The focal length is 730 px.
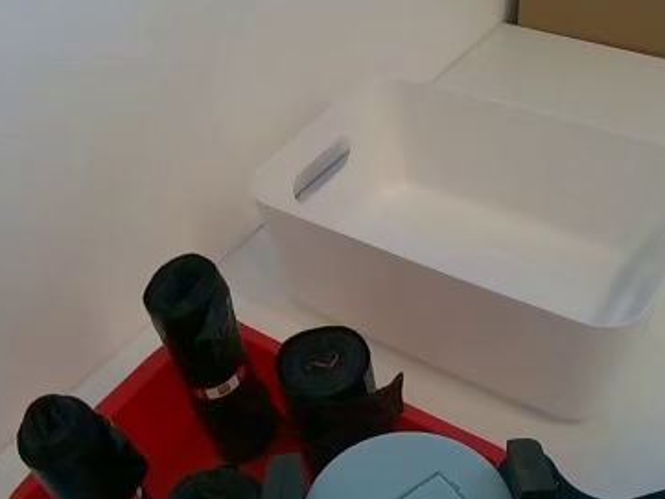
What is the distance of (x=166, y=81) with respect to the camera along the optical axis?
54.4 cm

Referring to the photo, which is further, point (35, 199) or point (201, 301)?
point (35, 199)

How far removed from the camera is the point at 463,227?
2.139ft

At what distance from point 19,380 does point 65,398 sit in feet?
0.658

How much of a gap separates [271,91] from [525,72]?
0.361 metres

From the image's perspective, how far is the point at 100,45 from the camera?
1.602 ft

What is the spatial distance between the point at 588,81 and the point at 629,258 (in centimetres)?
31.4

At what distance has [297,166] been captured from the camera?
0.593 meters

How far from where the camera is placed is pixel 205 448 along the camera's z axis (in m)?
0.521

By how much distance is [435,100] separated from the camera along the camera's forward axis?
622 mm

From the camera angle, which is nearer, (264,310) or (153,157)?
(153,157)

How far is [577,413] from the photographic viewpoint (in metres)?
0.479

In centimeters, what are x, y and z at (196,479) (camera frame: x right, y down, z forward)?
(-5.7, 9.7, 31.0)

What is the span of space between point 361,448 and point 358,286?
345mm

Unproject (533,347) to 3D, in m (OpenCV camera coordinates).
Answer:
(0.125, 0.061, 0.447)

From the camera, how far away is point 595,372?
0.440 metres

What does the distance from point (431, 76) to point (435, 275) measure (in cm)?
46.1

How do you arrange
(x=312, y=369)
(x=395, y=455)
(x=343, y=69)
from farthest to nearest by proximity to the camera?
1. (x=343, y=69)
2. (x=312, y=369)
3. (x=395, y=455)

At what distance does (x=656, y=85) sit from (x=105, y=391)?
0.656m

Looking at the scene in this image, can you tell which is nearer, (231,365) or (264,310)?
(231,365)

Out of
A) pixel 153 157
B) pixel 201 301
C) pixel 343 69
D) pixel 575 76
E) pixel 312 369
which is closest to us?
pixel 312 369

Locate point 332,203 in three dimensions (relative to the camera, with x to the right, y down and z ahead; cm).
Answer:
(0.1, -4.1, 64.9)

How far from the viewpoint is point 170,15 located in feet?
1.721
